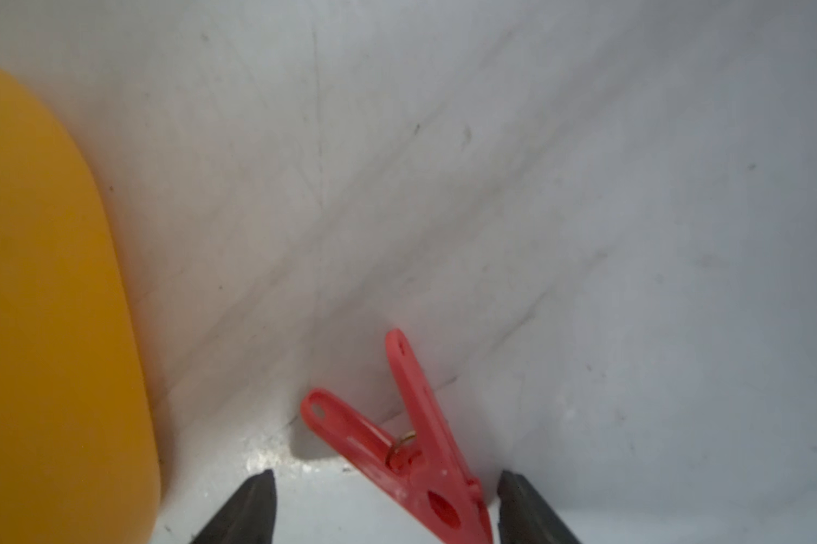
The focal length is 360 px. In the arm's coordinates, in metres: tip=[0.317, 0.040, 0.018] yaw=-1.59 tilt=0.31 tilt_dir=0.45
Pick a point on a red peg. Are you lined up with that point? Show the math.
Red peg: at (420, 463)
Spot straight below the gripper: (391, 495)
Error right in the image ≈ 0.008 m
Error up in the image ≈ 0.010 m
Image right, in the arm's axes = (cos(yaw), sin(yaw)) = (cos(-1.59), sin(-1.59)) = (-0.019, -1.000)
Image up, in the arm's axes = (-sin(yaw), cos(yaw)) = (1.000, -0.019)
Move = error right × image right + error up × image up = 0.008 × (-0.019, -1.000) + 0.010 × (1.000, -0.019) = (0.010, -0.008) m
New position = tip + move = (0.317, 0.040) + (0.010, -0.008) = (0.327, 0.032) m
Length of the move = √(0.010² + (-0.008)²) = 0.013 m
Lined up (within 0.02 m)? 0.013 < 0.02, so yes
